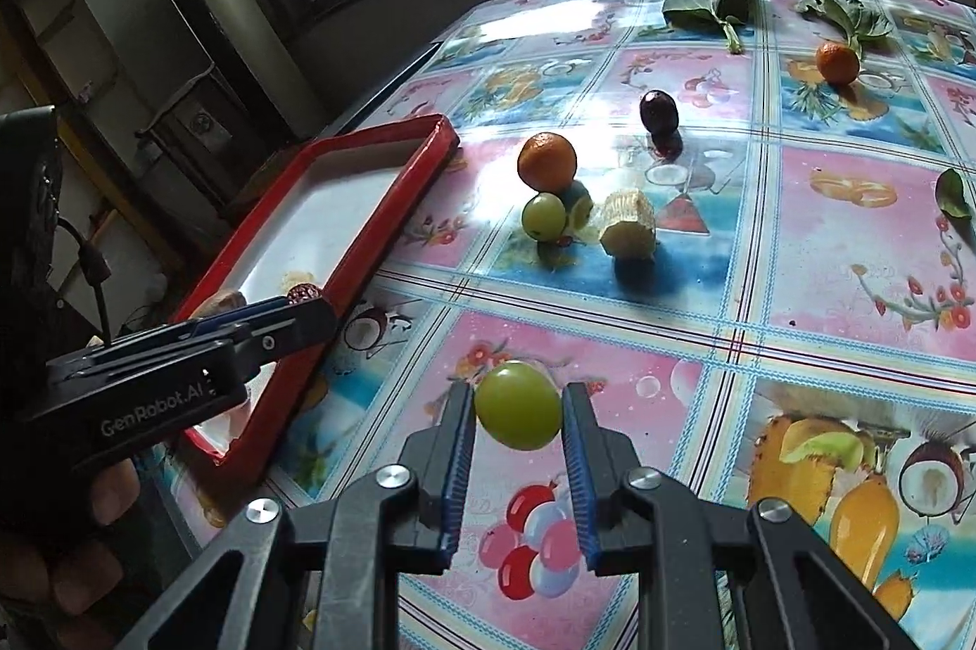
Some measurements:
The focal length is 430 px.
So how far away from us is the glossy patterned cloth at (810, 299) in this picture? Reply in plain English. I'd estimate 15.5 centimeters.
Edge to edge, how wide is the green grape at (518, 404)? Reply in plain English. About 2.5 centimeters.
Could you tell me how far apart the green grape at (518, 404) and the glossy patterned cloth at (810, 299) really are? Reply in plain English. Straight line: 13.7 centimeters.
Is it the green grape at (518, 404) or the red tray at (342, 200) that's farther from the camera? Reply in plain English. The red tray is deeper.
